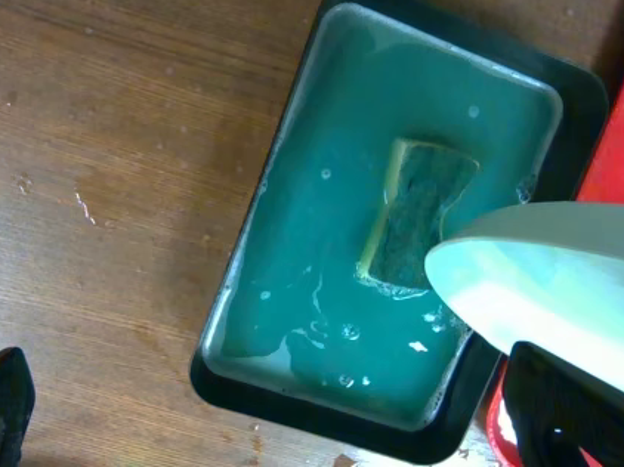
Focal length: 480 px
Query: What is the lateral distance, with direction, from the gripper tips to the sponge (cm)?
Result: 9.3 centimeters to the right
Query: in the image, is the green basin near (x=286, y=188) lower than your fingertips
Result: no
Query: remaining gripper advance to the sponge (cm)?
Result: 20.4 centimeters
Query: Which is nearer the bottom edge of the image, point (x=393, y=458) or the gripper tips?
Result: point (x=393, y=458)
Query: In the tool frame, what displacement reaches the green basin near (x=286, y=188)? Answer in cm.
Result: 0.9 centimeters to the right, 5.9 centimeters down, 21.7 centimeters forward
